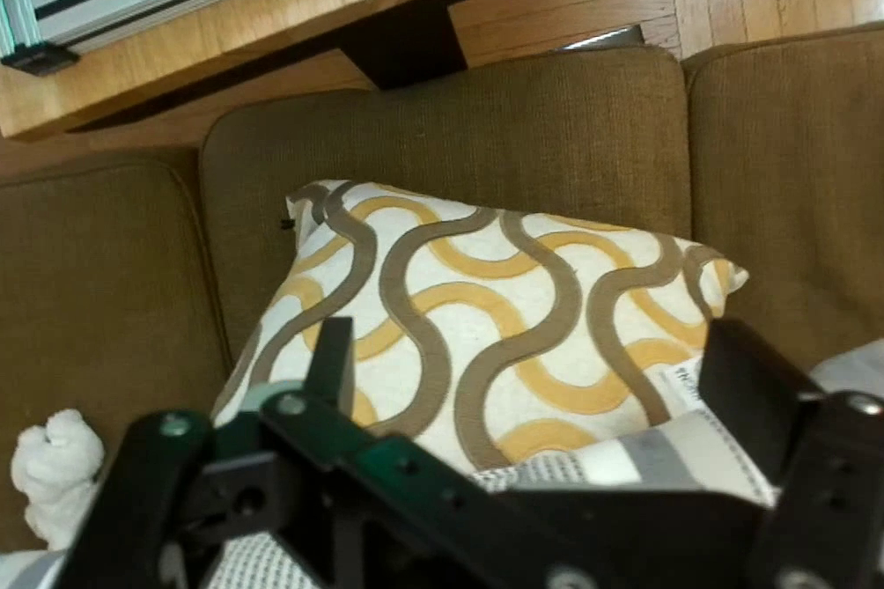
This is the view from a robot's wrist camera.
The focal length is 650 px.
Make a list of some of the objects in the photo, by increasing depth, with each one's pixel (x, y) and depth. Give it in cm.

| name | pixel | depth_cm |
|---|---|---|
| patterned throw pillow | [486, 338] | 48.2 |
| white stuffed animal | [55, 465] | 75.8 |

